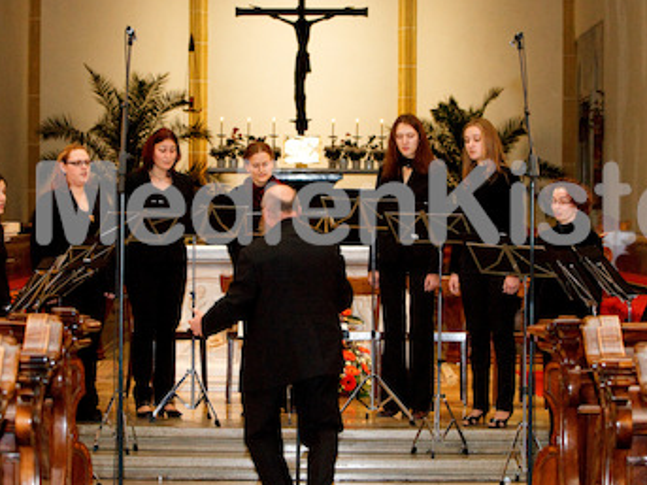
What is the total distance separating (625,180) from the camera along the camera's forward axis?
528 inches

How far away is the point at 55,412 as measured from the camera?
4595 mm

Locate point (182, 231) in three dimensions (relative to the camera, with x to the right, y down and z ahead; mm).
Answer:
(-715, -57, 6688)

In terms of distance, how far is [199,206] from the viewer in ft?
22.3

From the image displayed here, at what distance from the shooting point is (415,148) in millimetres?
7226

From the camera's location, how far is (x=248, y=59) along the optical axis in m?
17.1

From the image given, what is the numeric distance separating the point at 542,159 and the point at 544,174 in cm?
84

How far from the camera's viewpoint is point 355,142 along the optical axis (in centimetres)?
1497

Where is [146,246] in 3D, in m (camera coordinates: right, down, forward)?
(-0.96, 0.02, 7.15)

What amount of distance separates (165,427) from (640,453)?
356cm

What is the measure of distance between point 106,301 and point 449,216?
6.94ft

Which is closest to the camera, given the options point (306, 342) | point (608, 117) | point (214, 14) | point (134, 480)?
point (306, 342)

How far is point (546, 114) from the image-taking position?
640 inches

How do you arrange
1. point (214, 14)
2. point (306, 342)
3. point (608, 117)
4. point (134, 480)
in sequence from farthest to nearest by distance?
1. point (214, 14)
2. point (608, 117)
3. point (134, 480)
4. point (306, 342)

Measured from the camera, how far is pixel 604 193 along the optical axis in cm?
1390

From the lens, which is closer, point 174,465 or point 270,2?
point 174,465

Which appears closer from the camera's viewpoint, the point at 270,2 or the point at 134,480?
the point at 134,480

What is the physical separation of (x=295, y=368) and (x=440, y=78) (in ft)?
38.8

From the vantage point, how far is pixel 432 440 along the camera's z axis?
278 inches

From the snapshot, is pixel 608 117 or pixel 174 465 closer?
pixel 174 465

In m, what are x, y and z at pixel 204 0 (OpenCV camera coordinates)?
(-1.53, -3.12, 17.02)

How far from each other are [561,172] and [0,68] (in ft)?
21.2

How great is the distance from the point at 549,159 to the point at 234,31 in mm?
4360
